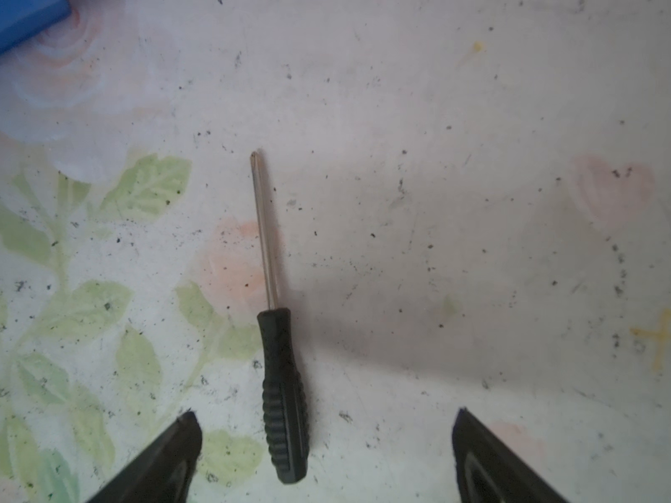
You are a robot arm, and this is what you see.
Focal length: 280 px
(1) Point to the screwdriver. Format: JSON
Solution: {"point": [283, 392]}
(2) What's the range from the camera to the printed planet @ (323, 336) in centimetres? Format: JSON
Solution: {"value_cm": null}
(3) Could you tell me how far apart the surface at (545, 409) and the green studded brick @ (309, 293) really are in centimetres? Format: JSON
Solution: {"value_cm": null}
